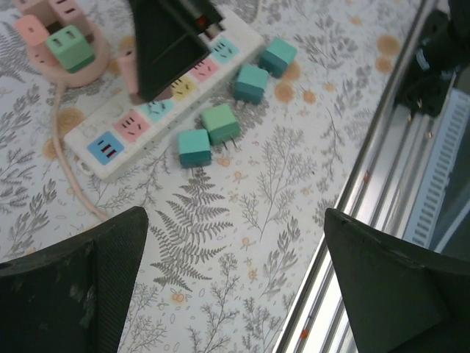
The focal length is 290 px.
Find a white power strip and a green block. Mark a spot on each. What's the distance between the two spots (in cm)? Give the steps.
White power strip: pixel (116, 135), depth ≈ 36.4 cm
Green block: pixel (67, 44), depth ≈ 34.0 cm
Difference in the image plane ≈ 11.7 cm
Depth difference = 36.4 - 34.0 = 2.4 cm
Total distance = √(difference in the image plane² + depth difference²) = √(11.7² + 2.4²) = 11.9 cm
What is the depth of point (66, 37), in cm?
34.2
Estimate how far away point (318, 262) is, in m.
0.377
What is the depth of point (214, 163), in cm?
39.8
